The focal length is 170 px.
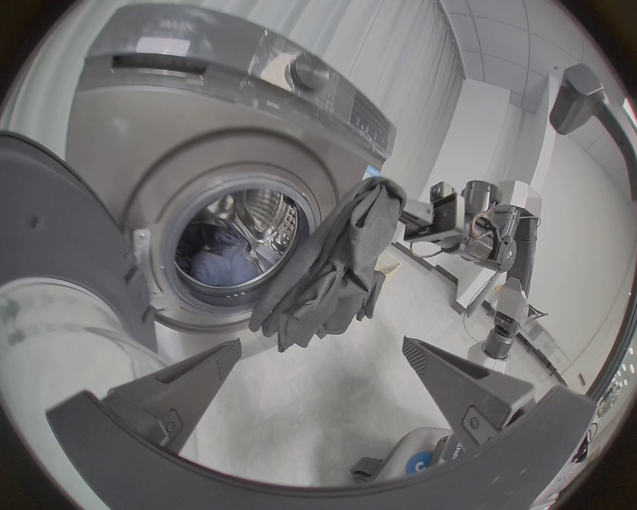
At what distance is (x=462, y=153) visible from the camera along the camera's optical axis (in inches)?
65.02

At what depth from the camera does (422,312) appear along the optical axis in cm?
123.4

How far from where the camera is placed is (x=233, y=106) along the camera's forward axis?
15.7 centimetres

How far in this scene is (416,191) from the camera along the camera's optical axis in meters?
1.984

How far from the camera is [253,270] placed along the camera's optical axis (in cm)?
59.7

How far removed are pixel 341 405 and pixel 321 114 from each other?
2.751 ft

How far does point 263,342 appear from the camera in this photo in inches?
21.60

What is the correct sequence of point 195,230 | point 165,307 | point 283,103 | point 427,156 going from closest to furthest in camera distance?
point 283,103
point 165,307
point 195,230
point 427,156

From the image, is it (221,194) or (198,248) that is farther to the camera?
(198,248)

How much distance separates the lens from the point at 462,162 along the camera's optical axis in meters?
1.691

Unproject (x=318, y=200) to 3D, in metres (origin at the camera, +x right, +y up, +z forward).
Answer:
(0.001, 0.113, 0.354)

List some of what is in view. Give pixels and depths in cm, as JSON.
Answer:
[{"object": "drum", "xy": [226, 260], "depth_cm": 52.1}]

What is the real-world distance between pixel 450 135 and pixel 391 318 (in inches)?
98.88

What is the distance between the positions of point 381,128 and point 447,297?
209.4cm

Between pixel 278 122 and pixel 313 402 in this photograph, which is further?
pixel 313 402

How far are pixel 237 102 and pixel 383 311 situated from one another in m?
1.224

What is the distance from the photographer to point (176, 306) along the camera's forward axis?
267mm

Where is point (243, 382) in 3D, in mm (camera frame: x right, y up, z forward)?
(-257, -440, 473)
